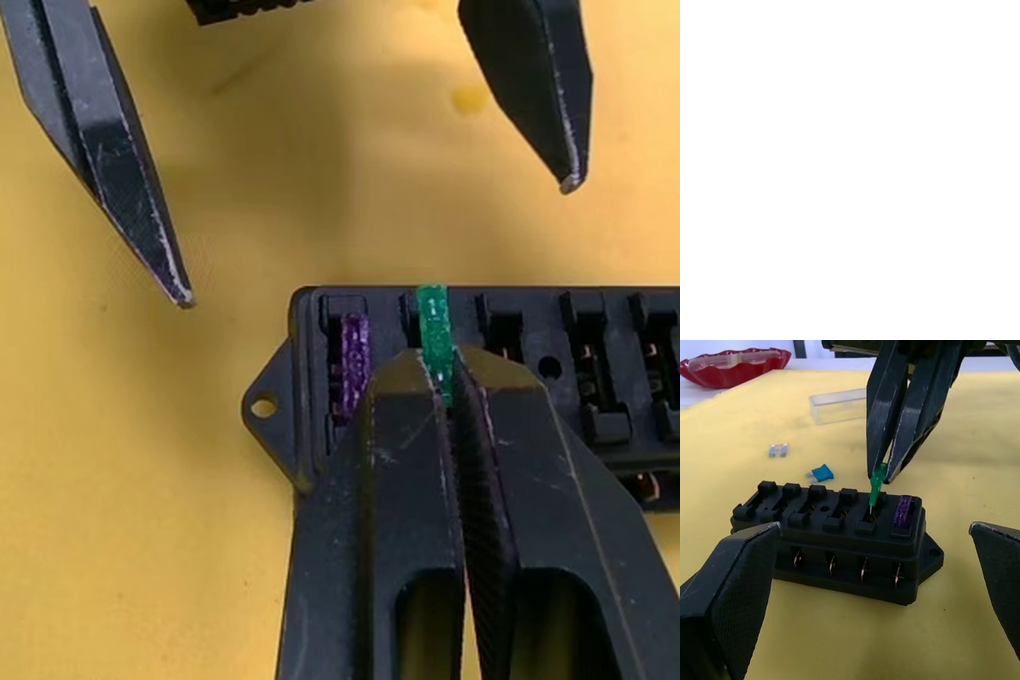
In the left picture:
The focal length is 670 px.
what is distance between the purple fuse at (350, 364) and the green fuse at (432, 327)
2.0 centimeters
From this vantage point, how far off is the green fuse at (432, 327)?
11.2 centimeters
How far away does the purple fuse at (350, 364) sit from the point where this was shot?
12.5 centimeters
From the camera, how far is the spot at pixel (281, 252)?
15.9 centimeters
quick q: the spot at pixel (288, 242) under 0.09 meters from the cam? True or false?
False
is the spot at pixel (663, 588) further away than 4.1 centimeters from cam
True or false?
True
